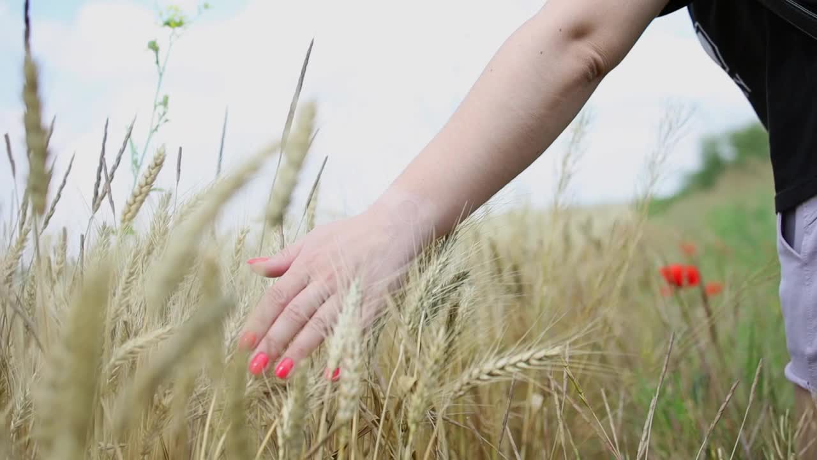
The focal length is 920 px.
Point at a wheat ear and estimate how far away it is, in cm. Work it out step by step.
Pixel: (79, 366)
Edges: (64, 457), (96, 264)
Apparent size = √((96 - 64)² + (457 - 264)²) = 196 px
Real size ≈ 9.0 cm
Depth = focal length · real size / apparent size = 920 · 9.0 / 196 = 42.2 cm
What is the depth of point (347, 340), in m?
0.569
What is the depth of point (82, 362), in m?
0.419
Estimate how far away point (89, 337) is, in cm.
41.8
